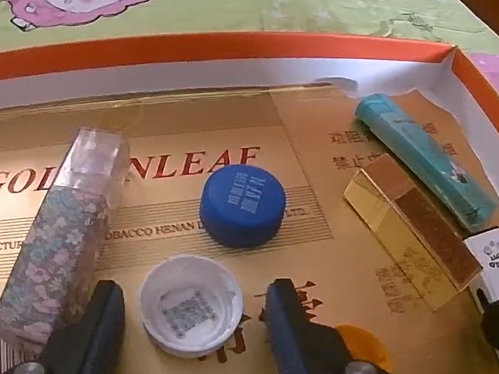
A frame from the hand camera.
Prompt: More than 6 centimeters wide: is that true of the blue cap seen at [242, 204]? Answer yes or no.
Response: No

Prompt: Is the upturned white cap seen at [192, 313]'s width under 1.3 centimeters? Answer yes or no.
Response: No

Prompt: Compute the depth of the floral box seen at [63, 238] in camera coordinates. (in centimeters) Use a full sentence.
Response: From the lens, the floral box seen at [63, 238] is about 11.9 centimeters away.

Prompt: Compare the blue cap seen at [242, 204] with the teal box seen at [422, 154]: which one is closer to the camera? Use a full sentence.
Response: For the blue cap seen at [242, 204] versus the teal box seen at [422, 154], closer to the camera is the blue cap.

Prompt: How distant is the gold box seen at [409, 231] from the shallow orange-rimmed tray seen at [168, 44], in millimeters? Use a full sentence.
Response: As the crow flies, the shallow orange-rimmed tray seen at [168, 44] to the gold box seen at [409, 231] is 121 millimeters.

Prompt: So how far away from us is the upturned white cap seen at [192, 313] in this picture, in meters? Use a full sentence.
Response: The distance from the camera to the upturned white cap seen at [192, 313] is 0.126 meters.

